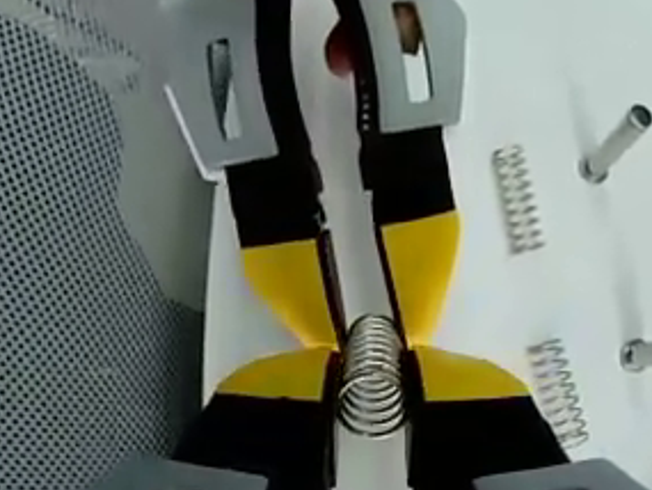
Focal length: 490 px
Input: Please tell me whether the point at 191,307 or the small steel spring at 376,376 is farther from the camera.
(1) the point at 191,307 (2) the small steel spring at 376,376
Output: (1) the point at 191,307
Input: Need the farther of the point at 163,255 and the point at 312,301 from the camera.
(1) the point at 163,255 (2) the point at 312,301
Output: (1) the point at 163,255
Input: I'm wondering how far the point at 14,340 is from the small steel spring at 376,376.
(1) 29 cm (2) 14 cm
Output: (2) 14 cm
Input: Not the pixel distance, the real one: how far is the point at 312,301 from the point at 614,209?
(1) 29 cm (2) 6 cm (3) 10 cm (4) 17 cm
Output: (4) 17 cm
